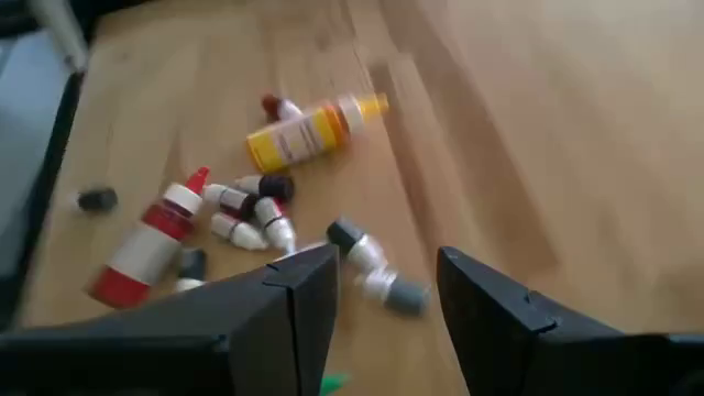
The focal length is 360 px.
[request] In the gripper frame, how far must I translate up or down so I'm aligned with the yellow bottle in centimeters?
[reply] up: 0.2
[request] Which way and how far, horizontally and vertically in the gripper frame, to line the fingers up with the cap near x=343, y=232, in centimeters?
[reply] left: 2.2 / down: 5.5
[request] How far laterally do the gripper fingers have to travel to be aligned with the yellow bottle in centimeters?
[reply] left: 5.8
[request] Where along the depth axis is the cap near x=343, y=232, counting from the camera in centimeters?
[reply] 25.1
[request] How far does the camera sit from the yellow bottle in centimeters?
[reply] 28.1
